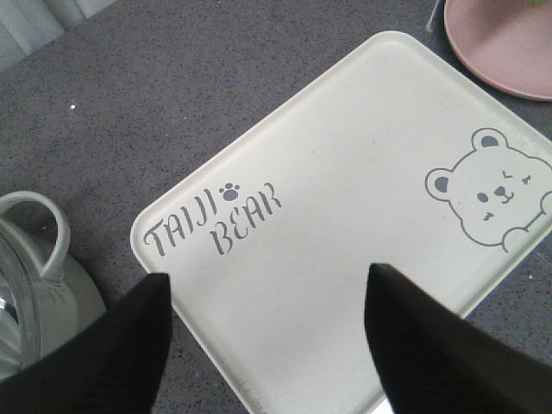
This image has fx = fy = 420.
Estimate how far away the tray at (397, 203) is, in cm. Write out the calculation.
Actual size ≈ 37.7 cm
Endpoints: (205, 350), (514, 115)
Size in pixels = √((514 − 205)² + (350 − 115)²) = 388 px
Depth = focal length × actual size / size in pixels = 420 × 37.7 / 388 = 40.8 cm
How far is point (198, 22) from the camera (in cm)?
52.7
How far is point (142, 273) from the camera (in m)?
0.409
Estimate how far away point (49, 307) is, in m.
0.281
